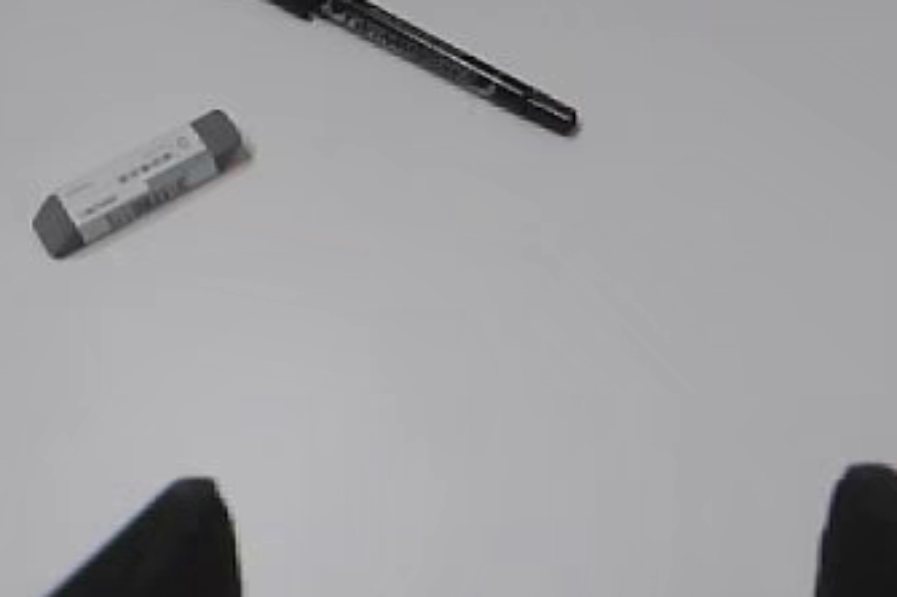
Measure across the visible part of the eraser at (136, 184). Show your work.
Actual span ≈ 6.5 cm
Edge pixels: (39, 235), (239, 132)
Span in pixels = √((239 − 39)² + (235 − 132)²) = 225 px
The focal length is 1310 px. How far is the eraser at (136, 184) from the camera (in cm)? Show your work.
Depth = focal length × actual span ÷ span in pixels = 1310 × 6.5 ÷ 225 = 37.8 cm
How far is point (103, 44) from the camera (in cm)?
42.3
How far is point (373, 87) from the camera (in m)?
0.415
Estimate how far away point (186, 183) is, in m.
0.395
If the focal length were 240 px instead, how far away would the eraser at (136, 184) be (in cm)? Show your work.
Depth = focal length × actual span ÷ span in pixels = 240 × 6.5 ÷ 225 = 6.9 cm
